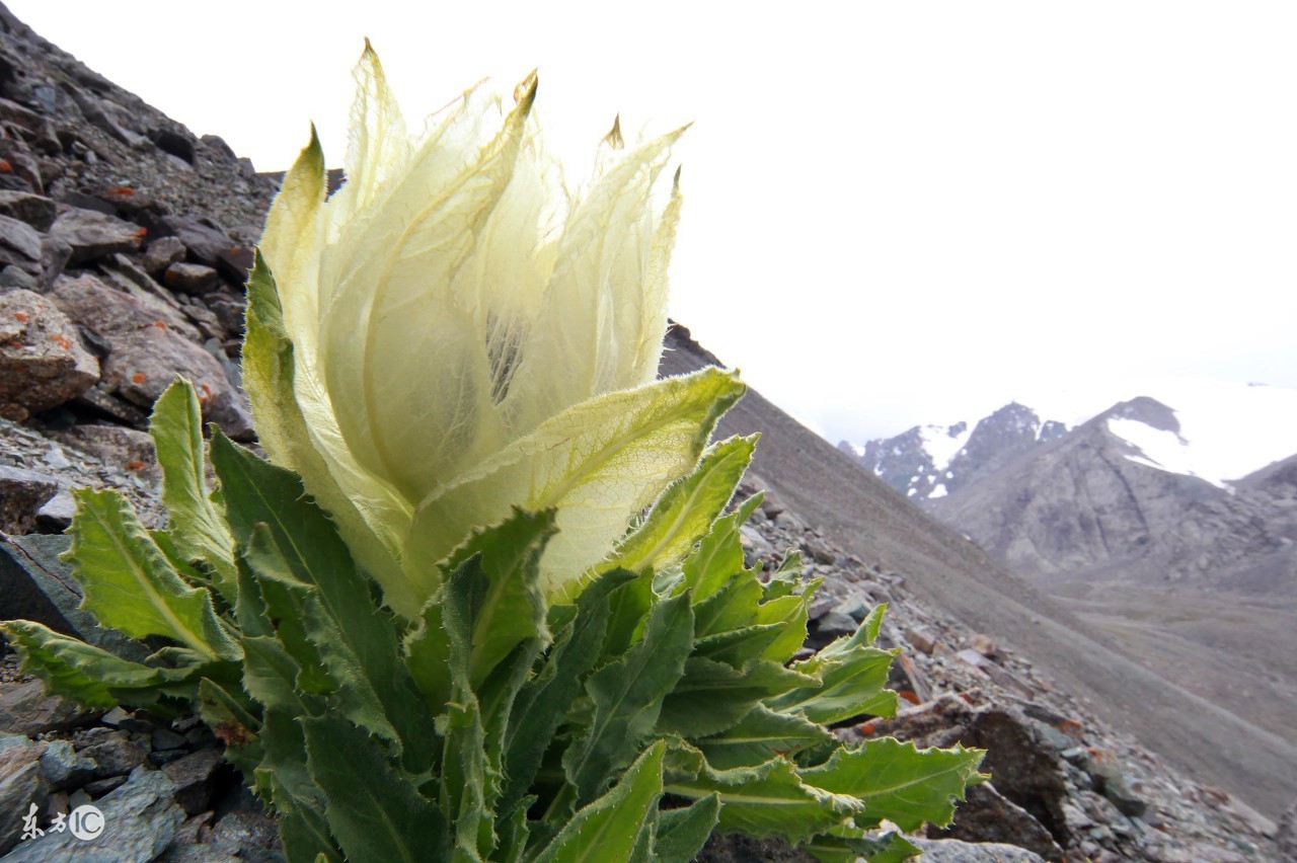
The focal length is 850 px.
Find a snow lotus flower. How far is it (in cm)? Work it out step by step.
Location: (470, 335)
Endpoints: (365, 52), (567, 584)
Size in the image = sqrt((567 - 365)**2 + (584 - 52)**2) = 569 px
Physical size ~ 15.1 cm
Depth = focal length * physical size / size in the image = 850 * 15.1 / 569 = 22.6 cm
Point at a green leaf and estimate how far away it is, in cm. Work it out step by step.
Location: (582, 472)
Endpoints: (410, 555), (742, 391)
Size in the image = sqrt((742 - 410)**2 + (555 - 391)**2) = 370 px
Physical size ~ 9.4 cm
Depth = focal length * physical size / size in the image = 850 * 9.4 / 370 = 21.6 cm
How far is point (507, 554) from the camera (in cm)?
21.3
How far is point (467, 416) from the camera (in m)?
0.226
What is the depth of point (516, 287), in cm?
23.1
